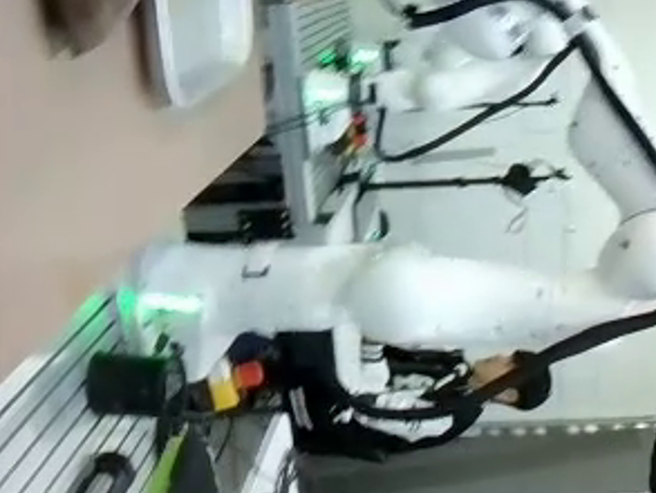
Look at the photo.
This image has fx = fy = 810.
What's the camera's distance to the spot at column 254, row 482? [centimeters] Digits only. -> 122.7
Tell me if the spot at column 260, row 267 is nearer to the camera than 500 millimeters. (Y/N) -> N
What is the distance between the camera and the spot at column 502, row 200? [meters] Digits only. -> 3.765
